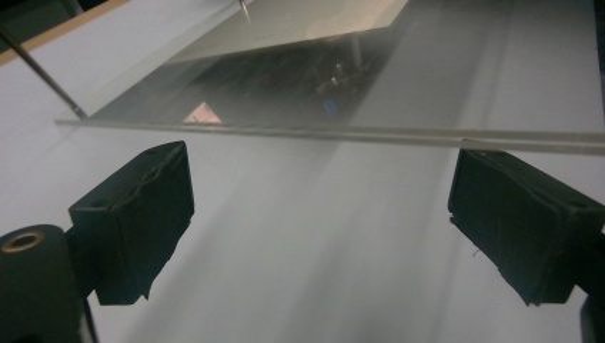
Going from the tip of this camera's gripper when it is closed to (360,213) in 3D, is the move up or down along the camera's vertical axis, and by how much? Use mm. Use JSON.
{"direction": "down", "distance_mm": 26}

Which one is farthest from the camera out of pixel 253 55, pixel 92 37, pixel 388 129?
pixel 92 37

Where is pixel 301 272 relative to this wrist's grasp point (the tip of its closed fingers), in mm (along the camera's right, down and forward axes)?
(-5, 51, 34)

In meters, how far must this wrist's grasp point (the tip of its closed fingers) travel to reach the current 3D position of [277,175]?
0.08

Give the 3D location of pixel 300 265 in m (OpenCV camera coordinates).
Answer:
(-0.001, 0.043, 0.144)

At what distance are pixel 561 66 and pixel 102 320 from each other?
0.33 m

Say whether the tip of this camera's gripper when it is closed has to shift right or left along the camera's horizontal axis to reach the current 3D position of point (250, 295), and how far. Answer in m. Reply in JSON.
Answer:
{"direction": "left", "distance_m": 0.028}

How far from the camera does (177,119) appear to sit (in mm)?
226

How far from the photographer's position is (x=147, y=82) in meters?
0.27

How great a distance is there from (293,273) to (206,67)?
0.668ft

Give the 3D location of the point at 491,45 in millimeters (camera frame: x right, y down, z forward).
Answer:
(155, -104, 253)

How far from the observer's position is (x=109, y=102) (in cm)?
25.1

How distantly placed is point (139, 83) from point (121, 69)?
38mm

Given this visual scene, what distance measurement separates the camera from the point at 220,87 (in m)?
0.25

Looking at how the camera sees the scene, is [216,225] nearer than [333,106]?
Yes

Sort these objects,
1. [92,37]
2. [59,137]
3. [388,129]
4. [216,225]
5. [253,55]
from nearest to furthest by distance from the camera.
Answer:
1. [216,225]
2. [388,129]
3. [59,137]
4. [253,55]
5. [92,37]

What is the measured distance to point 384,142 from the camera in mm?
191

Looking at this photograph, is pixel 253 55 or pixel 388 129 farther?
pixel 253 55

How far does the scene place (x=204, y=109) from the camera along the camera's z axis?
23.1 centimetres

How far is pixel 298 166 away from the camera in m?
0.18

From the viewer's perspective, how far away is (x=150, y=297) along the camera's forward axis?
0.14m

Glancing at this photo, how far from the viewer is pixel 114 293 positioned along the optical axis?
0.227 feet

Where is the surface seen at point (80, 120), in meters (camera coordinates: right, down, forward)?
(-0.172, -0.039, 0.238)

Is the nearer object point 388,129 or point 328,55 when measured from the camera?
point 388,129

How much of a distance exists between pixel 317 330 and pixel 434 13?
11.93 inches

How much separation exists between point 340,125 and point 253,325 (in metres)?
0.13

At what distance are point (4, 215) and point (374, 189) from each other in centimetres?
21.6
